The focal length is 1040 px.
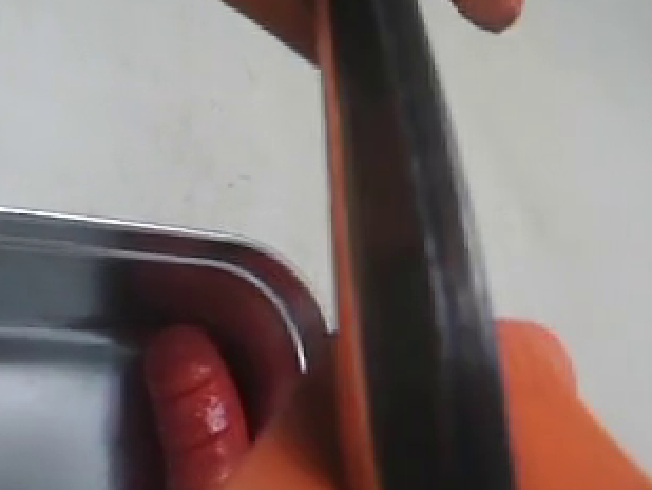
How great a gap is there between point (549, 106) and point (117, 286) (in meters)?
0.336

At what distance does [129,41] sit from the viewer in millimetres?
445

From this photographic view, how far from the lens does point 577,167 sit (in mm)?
597

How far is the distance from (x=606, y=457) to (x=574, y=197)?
0.512 metres

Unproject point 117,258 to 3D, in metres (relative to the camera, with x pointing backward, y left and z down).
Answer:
(-0.341, 0.066, 0.004)

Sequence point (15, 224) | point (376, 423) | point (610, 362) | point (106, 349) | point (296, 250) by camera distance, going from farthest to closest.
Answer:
1. point (610, 362)
2. point (296, 250)
3. point (106, 349)
4. point (15, 224)
5. point (376, 423)

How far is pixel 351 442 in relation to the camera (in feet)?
0.274

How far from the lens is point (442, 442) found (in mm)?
76

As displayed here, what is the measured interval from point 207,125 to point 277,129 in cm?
3.6

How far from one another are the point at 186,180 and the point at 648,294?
294 mm

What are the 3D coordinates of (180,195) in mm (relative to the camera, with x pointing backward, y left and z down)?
(-428, 58, -20)

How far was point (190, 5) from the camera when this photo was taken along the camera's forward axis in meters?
0.474

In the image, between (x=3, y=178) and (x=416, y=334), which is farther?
(x=3, y=178)

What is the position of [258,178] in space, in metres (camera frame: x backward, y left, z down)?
(-0.455, 0.029, -0.029)

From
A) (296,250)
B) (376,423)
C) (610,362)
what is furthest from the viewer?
(610,362)

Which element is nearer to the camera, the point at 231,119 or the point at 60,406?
the point at 60,406

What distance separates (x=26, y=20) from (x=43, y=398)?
15.3 centimetres

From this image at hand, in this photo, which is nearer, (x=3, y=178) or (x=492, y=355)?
(x=492, y=355)

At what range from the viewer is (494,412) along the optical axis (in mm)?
78

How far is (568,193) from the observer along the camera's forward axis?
1.914ft

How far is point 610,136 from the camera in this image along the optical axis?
2.079 ft

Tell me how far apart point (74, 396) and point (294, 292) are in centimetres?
8.0

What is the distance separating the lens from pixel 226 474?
1.161 ft
